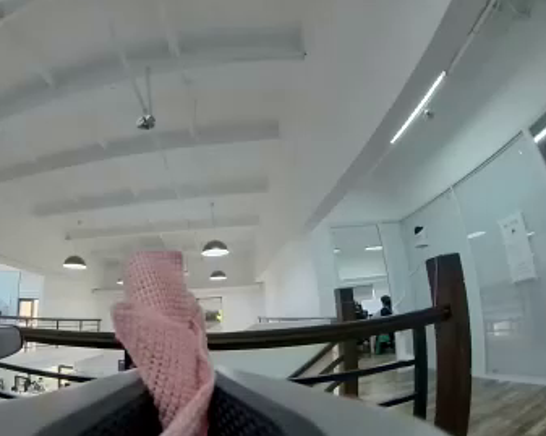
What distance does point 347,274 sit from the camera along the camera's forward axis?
4592 mm

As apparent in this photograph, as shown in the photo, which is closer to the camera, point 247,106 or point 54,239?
point 247,106

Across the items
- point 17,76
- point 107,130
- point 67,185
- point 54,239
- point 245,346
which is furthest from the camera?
point 54,239

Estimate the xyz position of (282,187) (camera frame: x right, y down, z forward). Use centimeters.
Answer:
(18.1, -54.9, 458.4)

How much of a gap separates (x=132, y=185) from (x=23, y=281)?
4390 millimetres

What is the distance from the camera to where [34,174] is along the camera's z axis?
3.17 m

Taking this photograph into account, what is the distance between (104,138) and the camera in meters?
3.31

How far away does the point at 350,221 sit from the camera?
4.60 metres

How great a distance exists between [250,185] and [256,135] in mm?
1548

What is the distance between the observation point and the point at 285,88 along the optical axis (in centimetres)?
345.6

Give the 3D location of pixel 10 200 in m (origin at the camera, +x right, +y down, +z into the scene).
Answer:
(-5.883, -0.639, 3.554)

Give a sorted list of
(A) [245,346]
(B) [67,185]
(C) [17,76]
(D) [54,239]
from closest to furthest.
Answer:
1. (A) [245,346]
2. (C) [17,76]
3. (B) [67,185]
4. (D) [54,239]

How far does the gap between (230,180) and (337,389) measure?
4207 mm

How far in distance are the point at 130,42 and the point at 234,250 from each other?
6193 millimetres

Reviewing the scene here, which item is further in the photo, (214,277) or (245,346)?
(214,277)

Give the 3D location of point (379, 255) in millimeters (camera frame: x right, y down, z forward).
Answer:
(1995, 643, 4700)

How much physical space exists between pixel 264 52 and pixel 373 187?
311.0cm

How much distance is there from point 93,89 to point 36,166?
231.7cm

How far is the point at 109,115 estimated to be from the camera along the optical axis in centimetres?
295.8

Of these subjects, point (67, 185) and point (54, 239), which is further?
point (54, 239)

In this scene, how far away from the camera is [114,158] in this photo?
3665mm

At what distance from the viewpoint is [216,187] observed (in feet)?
17.35

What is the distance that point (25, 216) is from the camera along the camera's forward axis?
13.512ft
